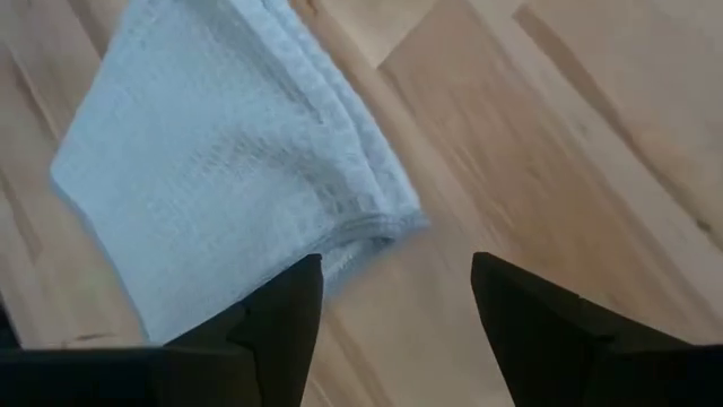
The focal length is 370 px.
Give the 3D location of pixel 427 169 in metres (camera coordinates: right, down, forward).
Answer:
(0.022, -0.013, 0.129)

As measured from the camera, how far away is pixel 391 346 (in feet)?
0.476

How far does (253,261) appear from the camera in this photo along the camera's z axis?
0.174 meters

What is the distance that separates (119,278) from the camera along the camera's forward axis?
0.241 metres

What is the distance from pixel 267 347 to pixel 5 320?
474 mm

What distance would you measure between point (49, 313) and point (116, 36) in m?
0.261

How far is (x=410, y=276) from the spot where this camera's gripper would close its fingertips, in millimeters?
30

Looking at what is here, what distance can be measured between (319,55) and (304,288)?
0.324ft

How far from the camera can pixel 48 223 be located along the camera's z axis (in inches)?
11.75

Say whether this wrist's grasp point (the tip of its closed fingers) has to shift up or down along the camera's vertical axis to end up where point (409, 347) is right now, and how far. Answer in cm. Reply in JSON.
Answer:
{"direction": "down", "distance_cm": 3.6}

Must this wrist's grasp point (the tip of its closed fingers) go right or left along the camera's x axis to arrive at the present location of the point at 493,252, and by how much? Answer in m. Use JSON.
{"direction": "right", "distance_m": 0.032}

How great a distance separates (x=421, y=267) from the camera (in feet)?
0.442

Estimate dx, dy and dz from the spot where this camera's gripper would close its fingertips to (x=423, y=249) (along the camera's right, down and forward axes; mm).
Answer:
(11, -2, 24)

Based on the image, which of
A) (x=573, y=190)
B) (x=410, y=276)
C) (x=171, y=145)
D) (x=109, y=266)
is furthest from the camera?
(x=109, y=266)

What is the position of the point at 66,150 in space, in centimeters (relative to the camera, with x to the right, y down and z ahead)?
(-20.3, -3.7, 24.8)

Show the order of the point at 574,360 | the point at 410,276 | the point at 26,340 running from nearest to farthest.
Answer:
the point at 574,360 → the point at 410,276 → the point at 26,340

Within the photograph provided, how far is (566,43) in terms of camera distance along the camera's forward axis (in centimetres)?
10.4

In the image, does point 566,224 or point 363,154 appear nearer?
point 566,224

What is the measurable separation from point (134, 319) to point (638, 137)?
28.9 centimetres

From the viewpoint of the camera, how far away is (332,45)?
0.142 m

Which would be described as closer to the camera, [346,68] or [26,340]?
[346,68]

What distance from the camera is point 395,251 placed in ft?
0.457

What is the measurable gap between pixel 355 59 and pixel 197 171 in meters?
0.102

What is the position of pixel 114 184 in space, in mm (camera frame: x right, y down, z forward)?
(-155, -13, 226)

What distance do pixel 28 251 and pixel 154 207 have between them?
0.716 ft

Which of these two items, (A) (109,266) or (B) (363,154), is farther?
(A) (109,266)

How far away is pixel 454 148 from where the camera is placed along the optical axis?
124mm
